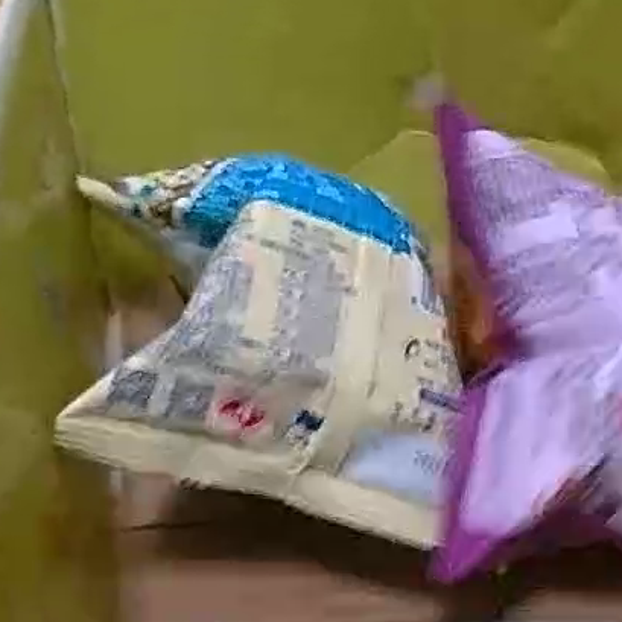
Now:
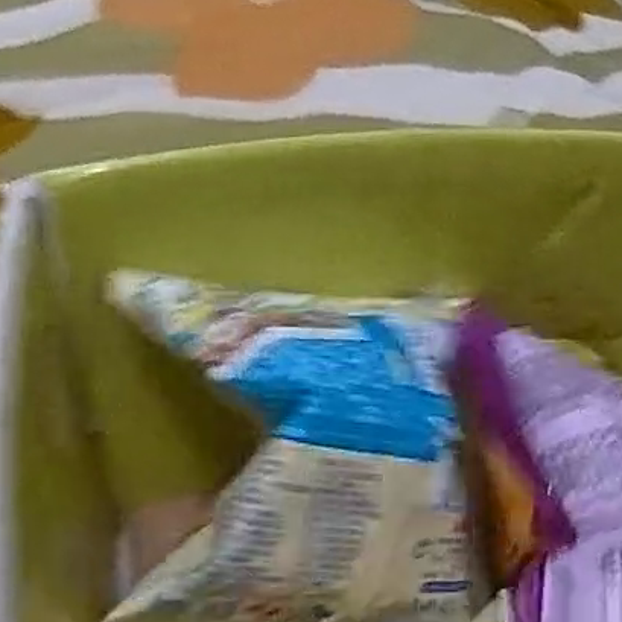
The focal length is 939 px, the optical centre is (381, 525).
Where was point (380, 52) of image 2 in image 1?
out of view
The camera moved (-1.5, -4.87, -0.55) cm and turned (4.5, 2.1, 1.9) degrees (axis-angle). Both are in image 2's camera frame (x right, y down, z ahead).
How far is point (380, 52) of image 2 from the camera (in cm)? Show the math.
Same point in image 1: out of view, so can't triangulate
Depth ≈ 81.9 cm
